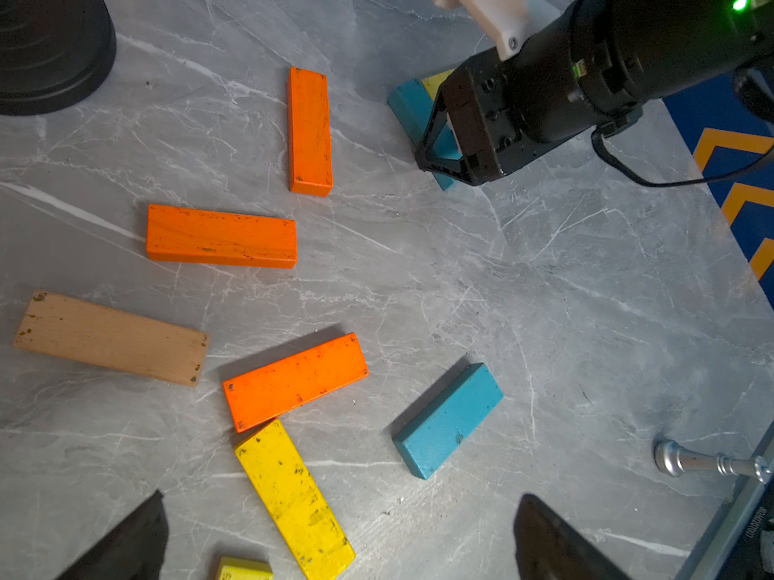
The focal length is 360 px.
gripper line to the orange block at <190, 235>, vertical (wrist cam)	up: 1 inch
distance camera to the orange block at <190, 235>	9 inches
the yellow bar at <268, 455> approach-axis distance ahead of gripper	3 inches
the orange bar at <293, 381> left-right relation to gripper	left
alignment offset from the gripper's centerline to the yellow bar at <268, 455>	left: 2 inches / down: 3 inches
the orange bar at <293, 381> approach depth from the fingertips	5 inches
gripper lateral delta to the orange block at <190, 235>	left: 4 inches
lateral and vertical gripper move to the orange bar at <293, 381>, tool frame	left: 1 inch, down: 2 inches
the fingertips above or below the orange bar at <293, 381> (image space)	below
